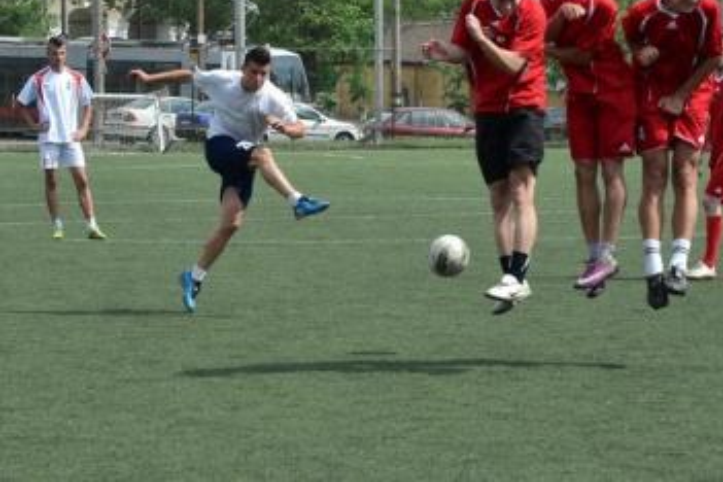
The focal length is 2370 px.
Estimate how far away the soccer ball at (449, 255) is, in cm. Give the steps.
Endpoints: (449, 233), (449, 277)
Actual span ≈ 25.5 cm
Apparent span = 277 - 233 = 44 px
Distance = focal length × actual span / apparent span = 2370 × 25.5 / 44 = 1373.5 cm
